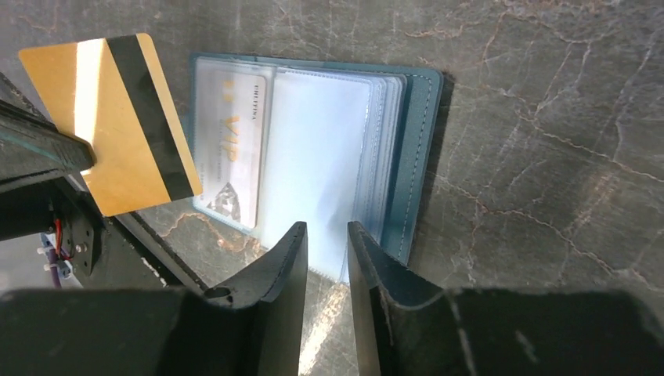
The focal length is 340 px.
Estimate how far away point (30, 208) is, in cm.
34.0
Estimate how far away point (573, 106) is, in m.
0.113
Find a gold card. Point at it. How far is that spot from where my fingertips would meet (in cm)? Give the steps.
Where the fingertips would meet: pixel (327, 228), depth ≈ 14.9 cm
Gold card: pixel (117, 125), depth ≈ 16.2 cm
Ahead = object depth - fingertip depth = 16.2 - 14.9 = 1.3 cm
Right of the fingertips ≈ -10.2 cm
Down from the fingertips ≈ -4.8 cm
Straight-line distance = √(ahead² + right² + down²) = √(1.3² + (-10.2)² + (-4.8)²) = 11.3 cm
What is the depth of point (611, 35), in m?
0.105
